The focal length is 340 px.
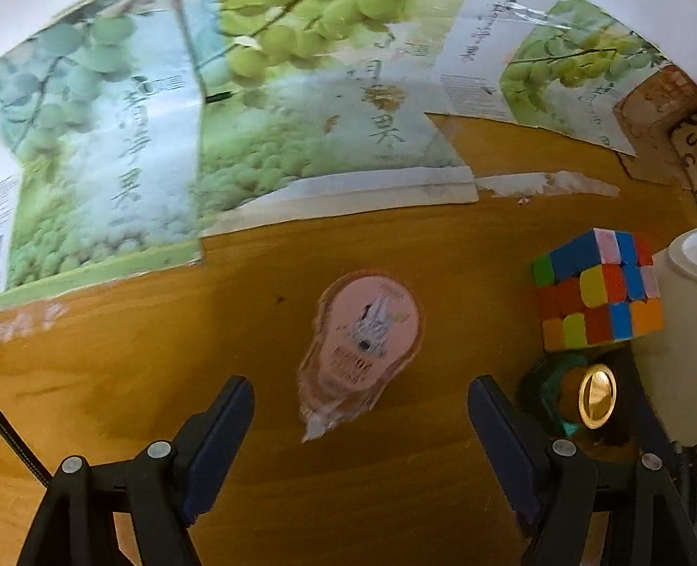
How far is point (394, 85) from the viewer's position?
0.194 m

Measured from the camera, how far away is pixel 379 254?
167 millimetres

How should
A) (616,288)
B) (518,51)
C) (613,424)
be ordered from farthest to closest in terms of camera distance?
1. (518,51)
2. (613,424)
3. (616,288)

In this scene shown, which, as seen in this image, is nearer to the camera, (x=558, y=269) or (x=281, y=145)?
(x=558, y=269)

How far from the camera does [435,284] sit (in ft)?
0.546

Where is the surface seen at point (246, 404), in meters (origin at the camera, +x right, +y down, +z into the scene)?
(-0.035, 0.041, 0.105)

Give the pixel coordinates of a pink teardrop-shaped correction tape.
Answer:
[362,347]

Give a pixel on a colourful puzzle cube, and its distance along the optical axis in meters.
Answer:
(600, 289), 0.123 meters

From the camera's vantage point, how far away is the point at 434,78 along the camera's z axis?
197 millimetres

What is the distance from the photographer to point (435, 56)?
0.180 m

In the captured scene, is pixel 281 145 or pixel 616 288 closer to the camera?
pixel 616 288

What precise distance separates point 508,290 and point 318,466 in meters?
0.136

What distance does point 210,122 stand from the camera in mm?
172

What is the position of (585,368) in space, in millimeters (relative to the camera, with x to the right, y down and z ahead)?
(114, 40, 128)

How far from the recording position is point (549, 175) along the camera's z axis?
0.197 m

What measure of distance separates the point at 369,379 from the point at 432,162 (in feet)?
0.413

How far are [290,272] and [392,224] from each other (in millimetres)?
58

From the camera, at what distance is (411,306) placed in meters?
0.144

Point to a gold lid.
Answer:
(582, 396)

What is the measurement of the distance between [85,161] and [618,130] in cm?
44.9
